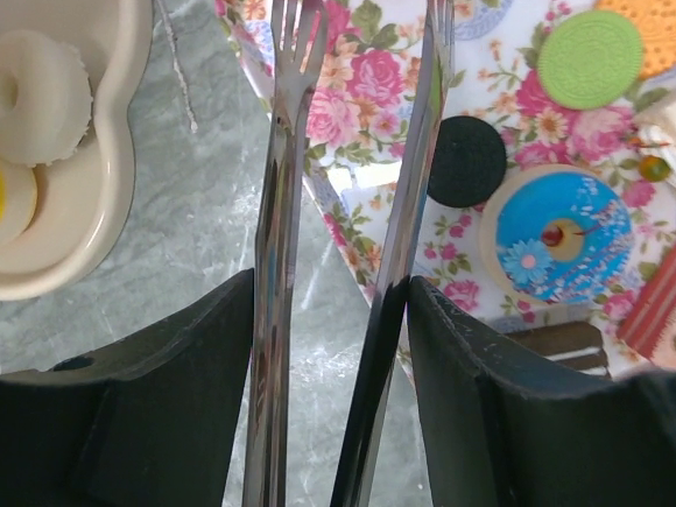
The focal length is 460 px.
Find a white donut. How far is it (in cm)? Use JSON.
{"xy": [32, 82], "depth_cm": 22.5}
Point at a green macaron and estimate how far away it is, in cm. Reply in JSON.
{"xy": [588, 56], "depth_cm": 21.1}
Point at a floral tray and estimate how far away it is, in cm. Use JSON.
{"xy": [370, 75], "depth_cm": 24.2}
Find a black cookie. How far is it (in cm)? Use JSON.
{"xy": [467, 160], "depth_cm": 22.7}
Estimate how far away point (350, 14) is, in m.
0.240
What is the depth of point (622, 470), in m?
0.038
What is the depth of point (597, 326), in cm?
24.1
